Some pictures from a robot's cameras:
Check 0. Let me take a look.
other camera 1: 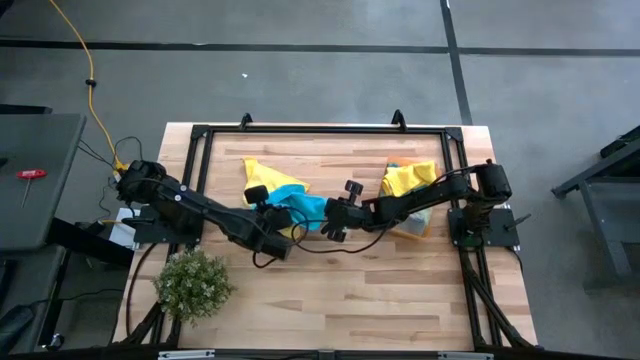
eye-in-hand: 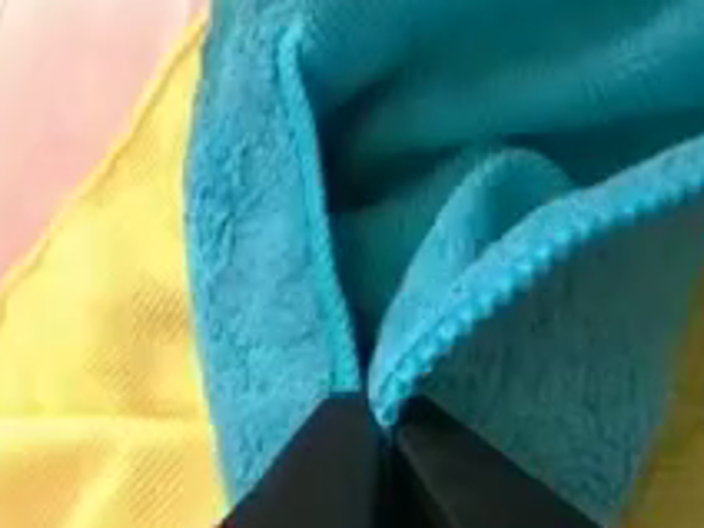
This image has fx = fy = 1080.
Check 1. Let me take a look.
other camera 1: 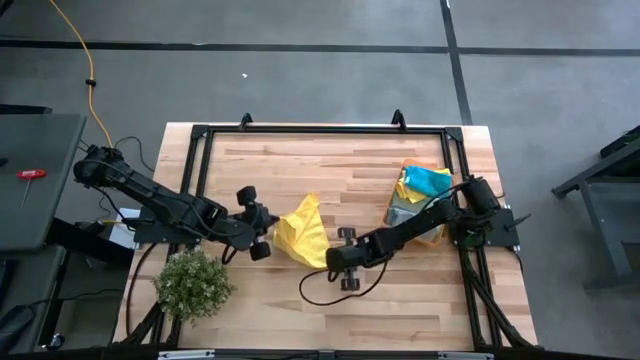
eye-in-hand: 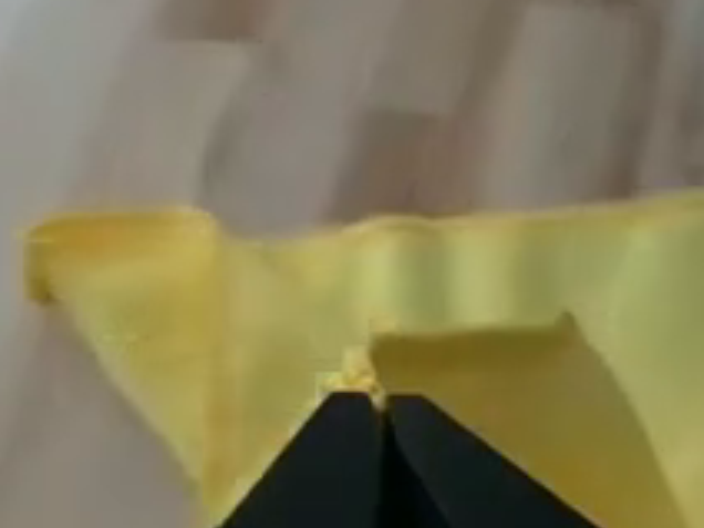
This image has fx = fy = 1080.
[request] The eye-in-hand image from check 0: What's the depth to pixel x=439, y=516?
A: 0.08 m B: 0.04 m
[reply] A
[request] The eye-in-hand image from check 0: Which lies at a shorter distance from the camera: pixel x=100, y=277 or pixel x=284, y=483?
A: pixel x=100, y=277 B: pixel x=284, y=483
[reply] B
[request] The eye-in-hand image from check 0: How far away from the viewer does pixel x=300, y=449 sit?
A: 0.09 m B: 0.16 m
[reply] A
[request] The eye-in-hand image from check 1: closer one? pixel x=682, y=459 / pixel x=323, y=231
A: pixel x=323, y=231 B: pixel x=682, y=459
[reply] B
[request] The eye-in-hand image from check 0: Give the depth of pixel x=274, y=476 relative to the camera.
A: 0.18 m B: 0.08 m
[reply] B
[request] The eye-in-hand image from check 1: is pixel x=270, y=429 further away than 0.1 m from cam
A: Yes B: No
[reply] A
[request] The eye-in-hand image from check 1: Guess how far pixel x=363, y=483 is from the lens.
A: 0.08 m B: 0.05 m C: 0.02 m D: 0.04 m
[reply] A
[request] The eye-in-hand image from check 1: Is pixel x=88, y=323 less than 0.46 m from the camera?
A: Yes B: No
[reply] A
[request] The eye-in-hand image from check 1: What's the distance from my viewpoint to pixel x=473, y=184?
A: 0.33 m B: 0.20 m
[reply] A
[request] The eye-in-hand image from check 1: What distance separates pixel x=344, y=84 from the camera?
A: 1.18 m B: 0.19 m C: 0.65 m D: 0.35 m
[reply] D
